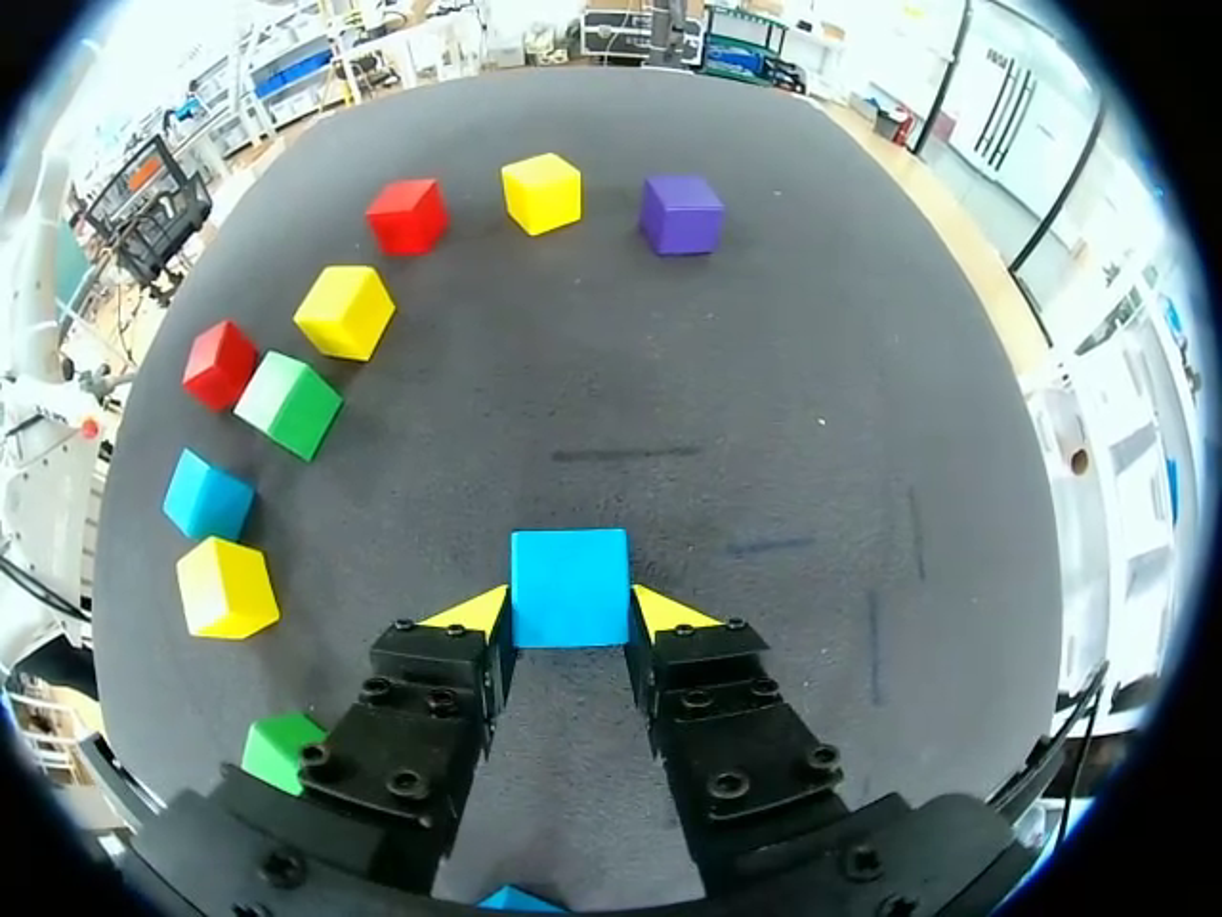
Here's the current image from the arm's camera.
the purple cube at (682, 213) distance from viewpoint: 15.5 centimetres
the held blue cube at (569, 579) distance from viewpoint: 10.0 centimetres
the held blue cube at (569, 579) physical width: 3.1 centimetres
